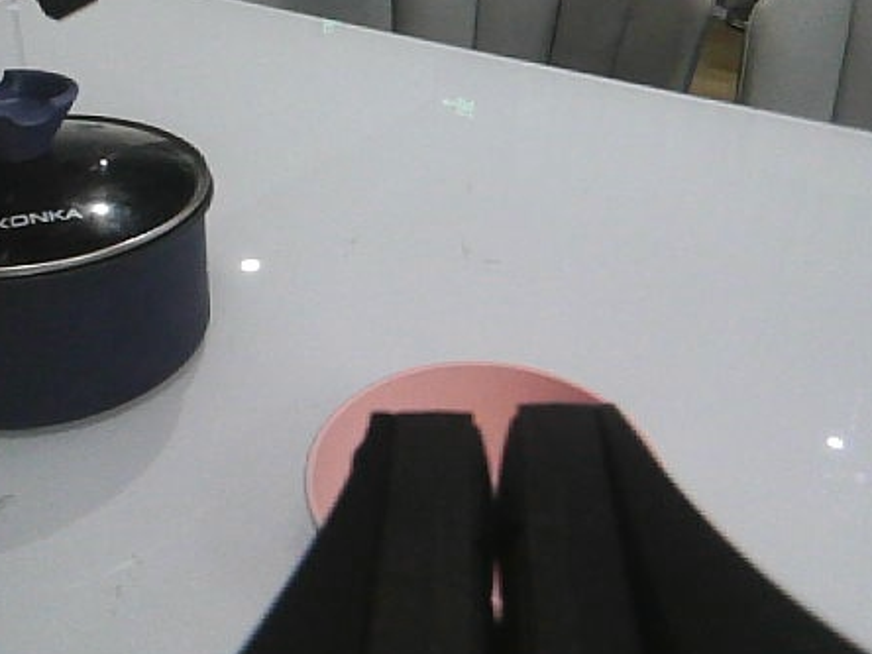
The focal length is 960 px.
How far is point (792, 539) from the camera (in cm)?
42.5
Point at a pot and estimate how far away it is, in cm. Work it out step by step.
Position in the image: (30, 240)
Endpoints: (30, 71), (30, 427)
Apparent span = 427 - 71 = 356 px
Physical span: about 16.6 cm
Distance from the camera = focal length * physical span / apparent span = 960 * 16.6 / 356 = 44.8 cm
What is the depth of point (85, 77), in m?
0.861
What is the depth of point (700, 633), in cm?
7.3
